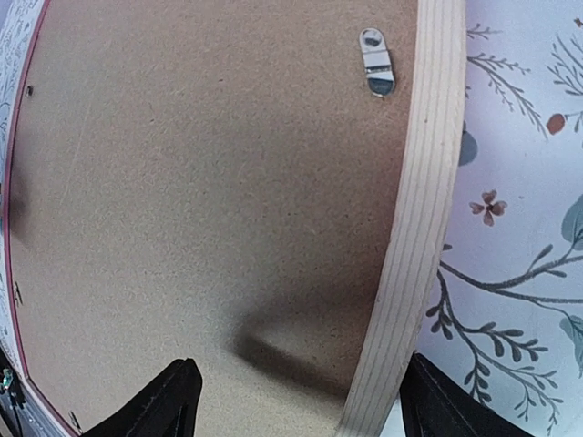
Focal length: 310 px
Input: What's the camera depth reading for the small metal turn clip?
A: 0.09 metres
B: 0.17 metres
C: 0.02 metres
D: 0.05 metres
Output: A
Input: Left of the end effector or right of it, where's the small metal turn clip?
A: left
B: right
Output: B
